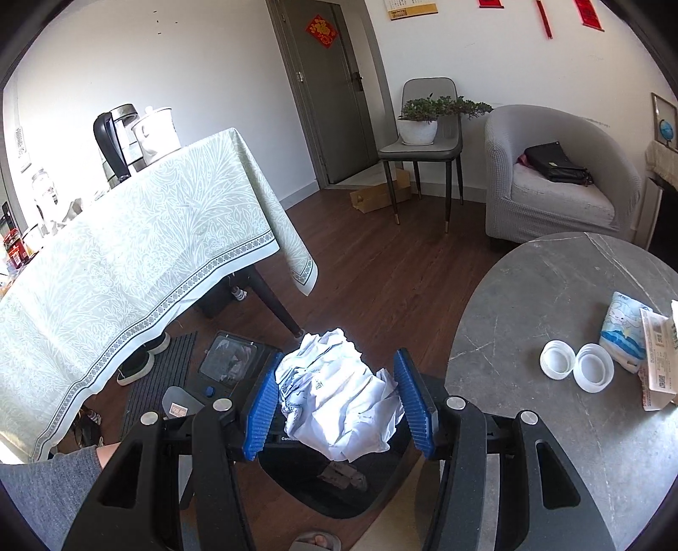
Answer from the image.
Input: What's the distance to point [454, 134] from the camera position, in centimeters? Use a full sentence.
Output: Point [454, 134] is at a depth of 116.0cm.
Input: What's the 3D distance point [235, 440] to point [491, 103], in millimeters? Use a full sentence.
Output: The straight-line distance between point [235, 440] and point [491, 103] is 1672mm.
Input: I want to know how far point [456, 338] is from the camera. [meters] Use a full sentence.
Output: The estimated depth of point [456, 338] from the camera is 0.191m.
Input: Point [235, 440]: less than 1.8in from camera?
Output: No
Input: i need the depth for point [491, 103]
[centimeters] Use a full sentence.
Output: From the viewpoint of this photo, point [491, 103] is 99.9cm away.
